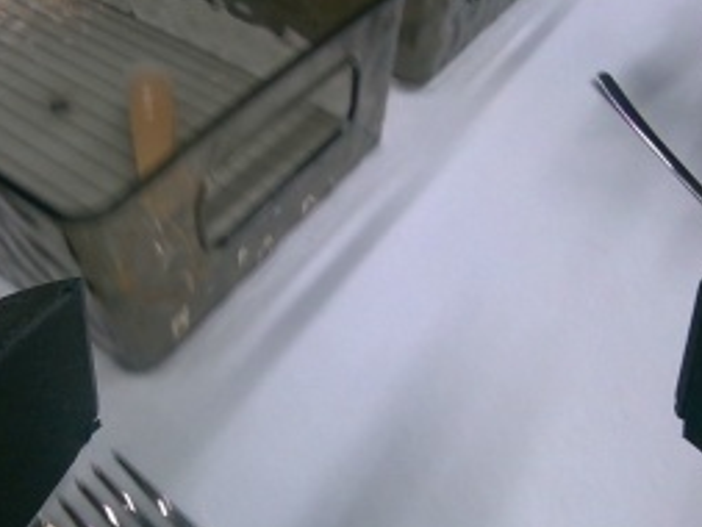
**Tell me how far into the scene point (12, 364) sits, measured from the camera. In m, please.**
0.066 meters from the camera.

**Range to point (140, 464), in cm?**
17.7 centimeters, roughly.

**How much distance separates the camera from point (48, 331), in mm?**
Somewhere near 73 millimeters.

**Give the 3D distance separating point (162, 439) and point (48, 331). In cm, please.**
Roughly 12.0 centimeters in a straight line.

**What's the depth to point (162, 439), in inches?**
About 7.2 inches from the camera.

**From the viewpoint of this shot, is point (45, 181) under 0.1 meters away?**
no

